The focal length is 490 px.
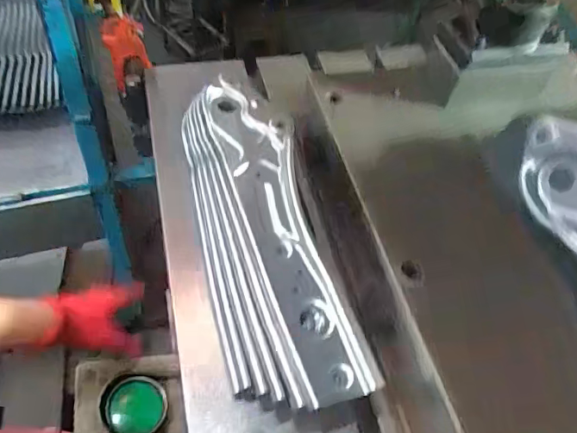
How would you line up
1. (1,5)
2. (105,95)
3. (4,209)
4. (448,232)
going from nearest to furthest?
(448,232), (105,95), (4,209), (1,5)

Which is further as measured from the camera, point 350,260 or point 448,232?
point 448,232

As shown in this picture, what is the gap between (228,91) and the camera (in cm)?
64.7

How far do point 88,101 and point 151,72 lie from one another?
130mm

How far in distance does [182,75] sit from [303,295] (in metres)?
0.46

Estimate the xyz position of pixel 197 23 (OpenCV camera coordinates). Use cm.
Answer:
(-44.1, -93.7, 236.5)

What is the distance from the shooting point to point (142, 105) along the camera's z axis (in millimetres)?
839

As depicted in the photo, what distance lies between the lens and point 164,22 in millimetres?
2429

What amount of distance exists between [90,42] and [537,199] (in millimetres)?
673

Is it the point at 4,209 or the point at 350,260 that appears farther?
the point at 4,209

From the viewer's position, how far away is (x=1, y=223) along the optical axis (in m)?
0.96

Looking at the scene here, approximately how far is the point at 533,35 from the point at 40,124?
93.6cm

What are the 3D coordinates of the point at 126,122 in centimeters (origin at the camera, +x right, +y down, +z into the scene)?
(-28.6, -16.6, 84.9)

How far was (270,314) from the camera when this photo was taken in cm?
49.0

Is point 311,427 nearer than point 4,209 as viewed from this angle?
Yes

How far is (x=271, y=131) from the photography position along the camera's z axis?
0.61 m

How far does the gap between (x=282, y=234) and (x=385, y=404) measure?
0.21 m

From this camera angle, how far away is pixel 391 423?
20.42 inches

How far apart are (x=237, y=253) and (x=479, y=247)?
0.37 meters

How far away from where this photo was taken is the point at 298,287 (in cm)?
50.1

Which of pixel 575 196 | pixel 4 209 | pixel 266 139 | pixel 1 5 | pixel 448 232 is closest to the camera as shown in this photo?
pixel 575 196

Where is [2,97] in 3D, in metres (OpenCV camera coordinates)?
(-0.628, -0.260, 1.041)

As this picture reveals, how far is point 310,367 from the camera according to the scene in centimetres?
46.2
